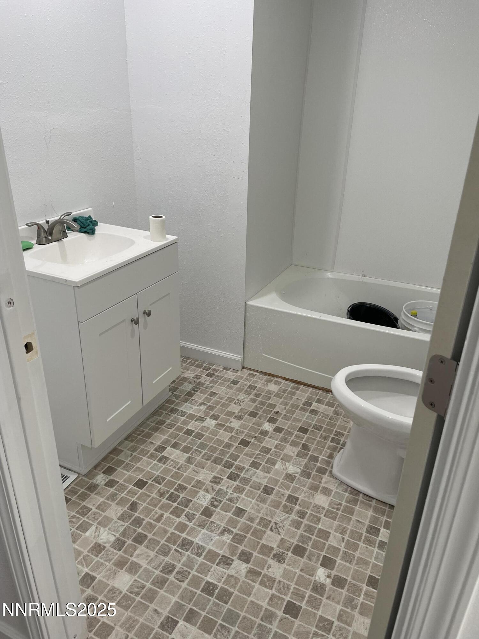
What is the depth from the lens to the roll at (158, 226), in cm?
198.8
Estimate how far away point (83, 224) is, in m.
2.042
